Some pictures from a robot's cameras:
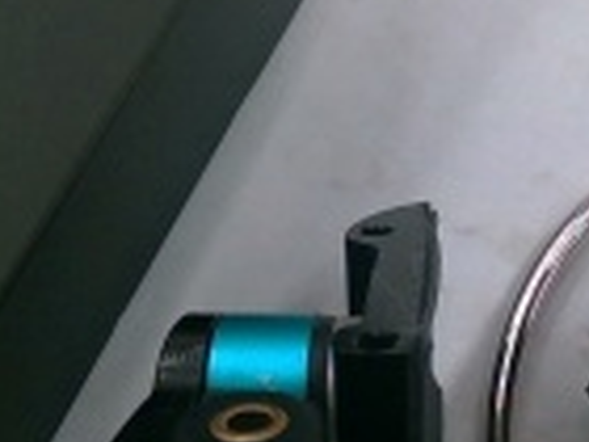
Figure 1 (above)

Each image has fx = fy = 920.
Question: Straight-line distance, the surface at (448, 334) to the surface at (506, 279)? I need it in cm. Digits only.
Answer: 1.0

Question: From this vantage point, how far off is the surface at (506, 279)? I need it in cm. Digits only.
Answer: 11.4

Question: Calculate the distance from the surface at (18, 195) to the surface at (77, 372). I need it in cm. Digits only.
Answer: 2.6

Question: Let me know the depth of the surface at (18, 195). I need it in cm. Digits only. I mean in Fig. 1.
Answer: 12.5

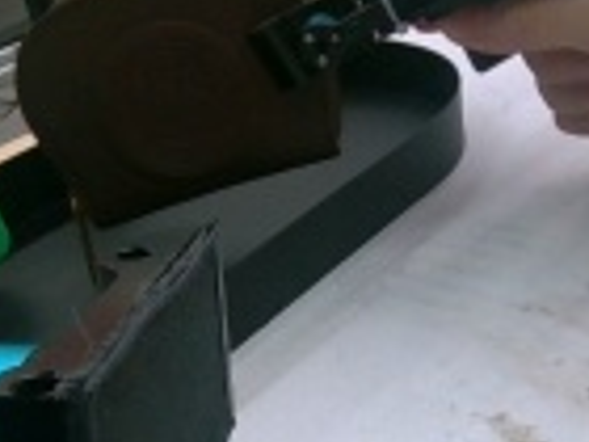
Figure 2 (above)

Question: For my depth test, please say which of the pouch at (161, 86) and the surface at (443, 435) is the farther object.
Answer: pouch at (161, 86)

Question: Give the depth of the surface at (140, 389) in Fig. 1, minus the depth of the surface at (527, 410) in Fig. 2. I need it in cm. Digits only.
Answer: -15.3

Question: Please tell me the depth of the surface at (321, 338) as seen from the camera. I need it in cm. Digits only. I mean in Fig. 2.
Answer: 31.9

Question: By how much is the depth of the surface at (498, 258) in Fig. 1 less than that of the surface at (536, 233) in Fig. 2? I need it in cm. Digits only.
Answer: 23.6

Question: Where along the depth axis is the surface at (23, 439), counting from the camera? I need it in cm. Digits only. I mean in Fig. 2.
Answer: 7.4

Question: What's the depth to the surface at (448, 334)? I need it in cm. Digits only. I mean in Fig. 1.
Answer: 11.2

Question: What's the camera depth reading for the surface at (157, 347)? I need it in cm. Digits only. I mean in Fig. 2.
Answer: 8.8

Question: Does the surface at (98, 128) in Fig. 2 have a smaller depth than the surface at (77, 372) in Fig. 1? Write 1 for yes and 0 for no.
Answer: 0

